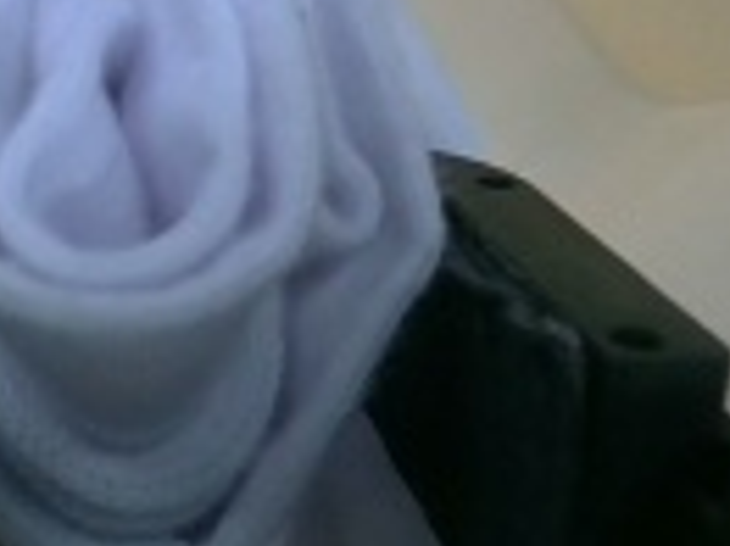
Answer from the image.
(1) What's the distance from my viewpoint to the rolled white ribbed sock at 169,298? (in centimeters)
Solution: Close to 7.4 cm.
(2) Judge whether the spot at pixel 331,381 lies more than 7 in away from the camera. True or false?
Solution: false
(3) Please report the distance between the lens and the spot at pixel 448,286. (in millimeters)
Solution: Looks like 88 mm.
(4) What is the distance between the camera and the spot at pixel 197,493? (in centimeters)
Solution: That's 8.5 cm.
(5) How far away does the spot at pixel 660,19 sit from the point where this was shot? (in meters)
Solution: 0.170 m from the camera.
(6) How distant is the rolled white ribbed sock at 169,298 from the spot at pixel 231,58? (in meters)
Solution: About 0.016 m apart.
